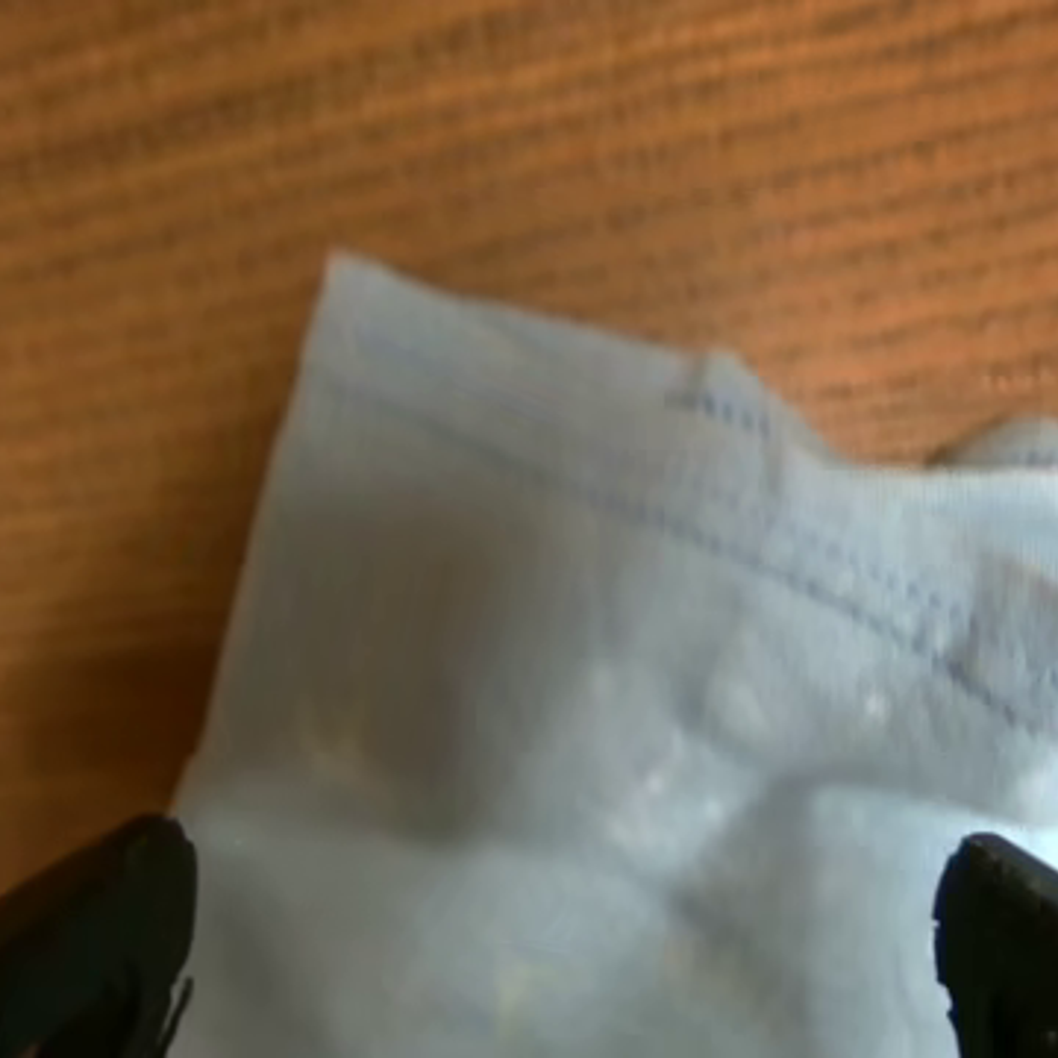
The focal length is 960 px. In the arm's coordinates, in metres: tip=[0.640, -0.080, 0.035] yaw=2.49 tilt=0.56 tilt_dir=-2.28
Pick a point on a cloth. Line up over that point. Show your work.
Cloth: at (659, 662)
Where the gripper would land: (558, 813)
Error right in the picture ≈ 0.013 m
Error up in the picture ≈ 0.020 m
Picture right, in the arm's axes = (cos(yaw), sin(yaw)) = (cos(2.49), sin(2.49)) = (-0.795, 0.606)
Picture up, in the arm's axes = (-sin(yaw), cos(yaw)) = (-0.606, -0.795)
Move = error right × picture right + error up × picture up = 0.013 × (-0.795, 0.606) + 0.020 × (-0.606, -0.795) = (-0.022, -0.008) m
Goal = tip + move = (0.640, -0.080) + (-0.022, -0.008) = (0.618, -0.088) m
Length of the move = √((-0.022)² + (-0.008)²) = 0.023 m
Lined up before the move (within 0.02 m)? 0.023 ≥ 0.02, so no
